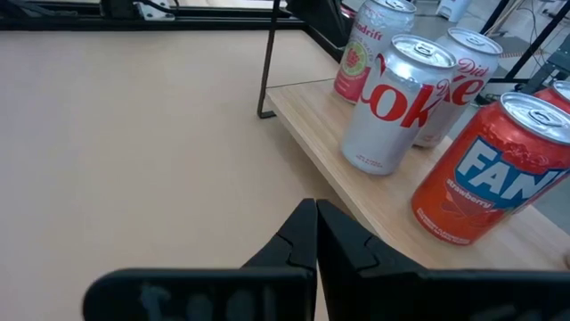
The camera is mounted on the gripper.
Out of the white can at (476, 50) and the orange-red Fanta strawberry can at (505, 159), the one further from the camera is the white can.
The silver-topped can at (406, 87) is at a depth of 22.6 centimeters.
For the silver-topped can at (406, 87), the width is 6.1 centimeters.
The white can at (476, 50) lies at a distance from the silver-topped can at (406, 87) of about 10.0 centimeters.
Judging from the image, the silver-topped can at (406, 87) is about 12.8 centimeters long.
